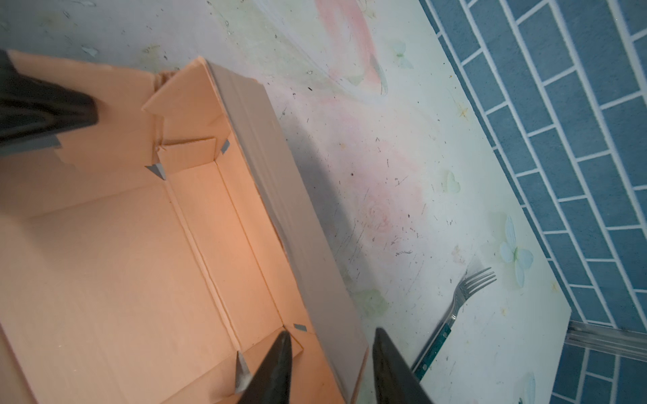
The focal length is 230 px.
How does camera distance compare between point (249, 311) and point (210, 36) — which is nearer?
point (249, 311)

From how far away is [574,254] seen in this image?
44.0 cm

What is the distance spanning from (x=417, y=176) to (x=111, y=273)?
0.329 m

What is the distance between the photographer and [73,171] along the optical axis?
0.143 metres

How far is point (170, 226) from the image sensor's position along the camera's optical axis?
173mm

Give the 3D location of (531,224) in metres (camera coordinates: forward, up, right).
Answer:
(0.467, -0.024, 0.414)

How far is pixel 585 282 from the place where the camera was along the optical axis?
45.1 cm

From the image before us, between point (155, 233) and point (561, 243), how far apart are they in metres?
0.646

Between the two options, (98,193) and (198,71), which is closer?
(198,71)

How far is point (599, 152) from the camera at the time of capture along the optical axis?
34.3cm

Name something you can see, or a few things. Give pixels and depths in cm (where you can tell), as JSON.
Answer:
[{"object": "fork", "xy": [452, 314], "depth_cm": 30.4}, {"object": "wall", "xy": [297, 227]}]

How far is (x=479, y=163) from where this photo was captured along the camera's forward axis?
1.327 ft

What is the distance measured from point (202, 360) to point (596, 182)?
0.574m

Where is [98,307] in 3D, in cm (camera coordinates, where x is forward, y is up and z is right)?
(14.5, -5.7, -14.7)

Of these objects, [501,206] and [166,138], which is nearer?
[166,138]

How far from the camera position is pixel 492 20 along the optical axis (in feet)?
1.153

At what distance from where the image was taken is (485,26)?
36.1 cm

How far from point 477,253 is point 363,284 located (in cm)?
22.6
